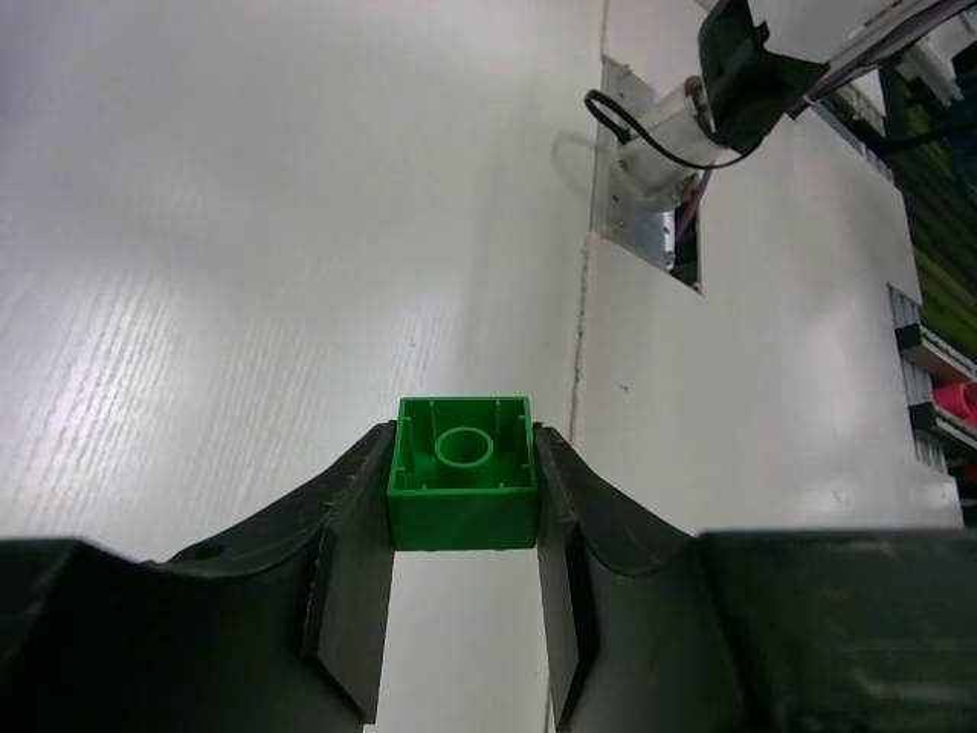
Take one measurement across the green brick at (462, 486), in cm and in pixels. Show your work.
Actual size ≈ 3.5 cm
Edge pixels: (462, 397), (462, 548)
Apparent size = 548 - 397 = 151 px
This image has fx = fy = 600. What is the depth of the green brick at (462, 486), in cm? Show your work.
Depth = focal length × actual size / apparent size = 600 × 3.5 / 151 = 13.9 cm
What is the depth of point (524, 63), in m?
0.489
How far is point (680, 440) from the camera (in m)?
0.459
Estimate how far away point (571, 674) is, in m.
0.081
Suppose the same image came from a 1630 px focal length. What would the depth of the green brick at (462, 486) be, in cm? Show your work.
Depth = focal length × actual size / apparent size = 1630 × 3.5 / 151 = 37.8 cm
